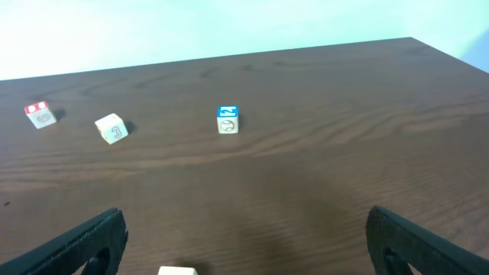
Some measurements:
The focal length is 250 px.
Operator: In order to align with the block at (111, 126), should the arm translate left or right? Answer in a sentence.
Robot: The side of the gripper that the block at (111, 126) is on is the left.
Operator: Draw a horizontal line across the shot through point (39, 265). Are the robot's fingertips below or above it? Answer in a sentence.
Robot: The robot's fingertips appear above point (39, 265) in the shot.
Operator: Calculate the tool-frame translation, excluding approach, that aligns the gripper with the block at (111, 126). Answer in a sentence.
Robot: The alignment correction needed for the block at (111, 126) in gripper coordinates is 0.188 m left and 0.062 m down.
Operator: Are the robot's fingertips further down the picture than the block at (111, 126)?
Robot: Yes.
